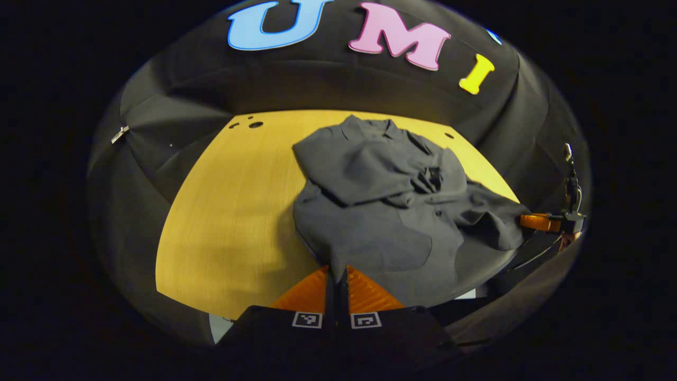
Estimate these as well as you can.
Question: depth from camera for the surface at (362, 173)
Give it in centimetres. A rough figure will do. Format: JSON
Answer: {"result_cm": 32}

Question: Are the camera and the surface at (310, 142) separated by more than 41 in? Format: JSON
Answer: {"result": false}

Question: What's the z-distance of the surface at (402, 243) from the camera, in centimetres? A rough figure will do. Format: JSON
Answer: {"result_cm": 22}

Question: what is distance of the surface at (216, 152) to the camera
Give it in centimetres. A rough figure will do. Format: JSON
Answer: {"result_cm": 41}

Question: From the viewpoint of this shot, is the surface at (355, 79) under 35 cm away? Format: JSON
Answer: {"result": false}

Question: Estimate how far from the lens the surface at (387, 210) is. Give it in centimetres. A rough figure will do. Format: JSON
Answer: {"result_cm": 28}

